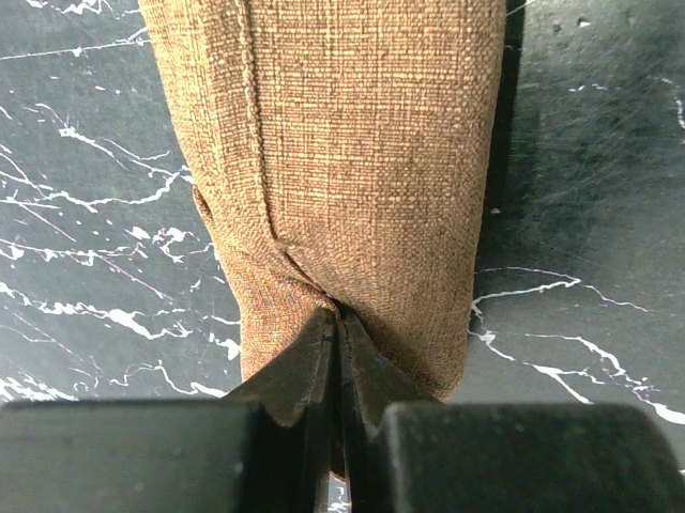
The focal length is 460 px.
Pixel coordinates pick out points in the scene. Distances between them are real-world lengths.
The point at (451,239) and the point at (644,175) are 4 cm apart.
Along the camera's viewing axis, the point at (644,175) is 9 cm out.
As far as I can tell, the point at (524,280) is 12 cm from the camera.
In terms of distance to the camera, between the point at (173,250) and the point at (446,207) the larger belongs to the point at (173,250).
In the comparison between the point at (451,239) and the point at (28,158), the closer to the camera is the point at (451,239).
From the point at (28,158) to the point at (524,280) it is 21 cm.
